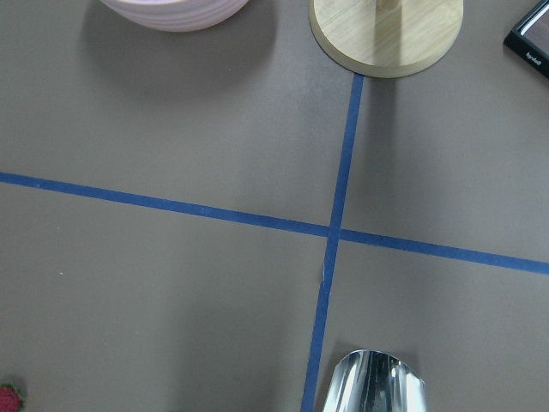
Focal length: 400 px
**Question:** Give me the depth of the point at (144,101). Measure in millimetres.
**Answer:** 400

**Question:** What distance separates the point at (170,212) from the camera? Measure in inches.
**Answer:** 14.9

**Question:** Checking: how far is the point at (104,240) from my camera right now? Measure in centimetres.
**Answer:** 37.5

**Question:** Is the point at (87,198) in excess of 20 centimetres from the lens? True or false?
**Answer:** True.

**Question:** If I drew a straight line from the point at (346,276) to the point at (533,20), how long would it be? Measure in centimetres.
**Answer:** 31.0

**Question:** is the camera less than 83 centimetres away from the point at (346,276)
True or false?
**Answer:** True.

